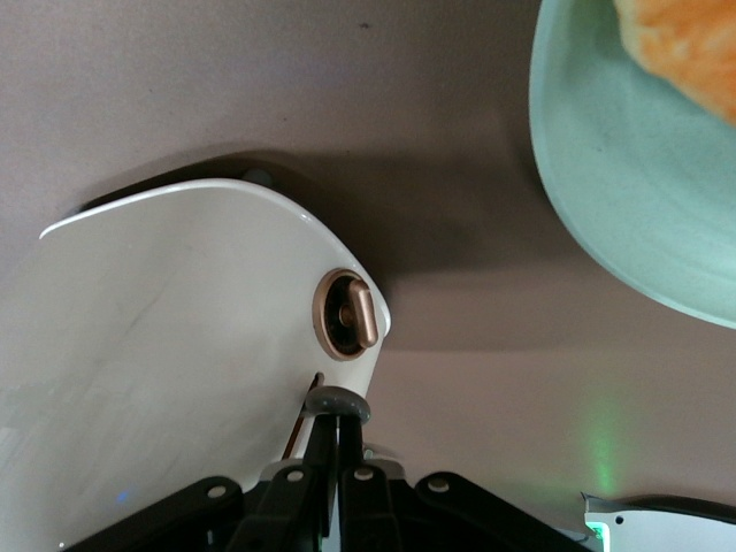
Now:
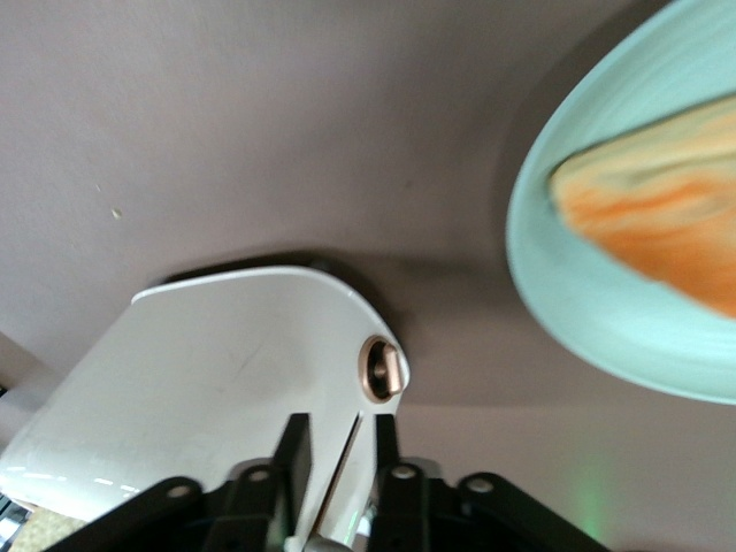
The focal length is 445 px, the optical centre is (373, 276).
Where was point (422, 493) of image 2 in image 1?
on the gripper
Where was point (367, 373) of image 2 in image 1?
[326, 320]
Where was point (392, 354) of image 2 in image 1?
[362, 294]
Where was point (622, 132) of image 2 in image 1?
out of view
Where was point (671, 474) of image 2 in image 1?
[717, 422]
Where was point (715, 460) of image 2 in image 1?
out of view
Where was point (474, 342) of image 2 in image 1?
[474, 272]
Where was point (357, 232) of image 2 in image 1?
[299, 121]
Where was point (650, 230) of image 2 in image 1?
out of view
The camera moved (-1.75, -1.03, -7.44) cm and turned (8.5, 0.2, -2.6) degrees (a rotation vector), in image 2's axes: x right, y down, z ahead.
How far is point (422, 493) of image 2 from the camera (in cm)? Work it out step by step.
Same point in image 1: it moves with the camera, so can't triangulate
Depth by eye ≈ 9.9 cm
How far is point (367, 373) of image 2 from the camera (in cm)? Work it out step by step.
Same point in image 1: (326, 320)
Lens distortion: small
Without the rotation = (326, 320) rotated by (-8.5, -0.2, 2.6) degrees = (320, 386)
Shift in x = 320 - 367 = -47 px
Pixels from centre = 320 - 373 = -53 px
Depth = (focal length * move right - pixels from centre * move ahead) / shift = (445 * (-1.75) - (-53) * (-7.44)) / (-47) = (-778.75 - 394.32) / (-47) = -1173.07 / (-47) = 25.0 cm
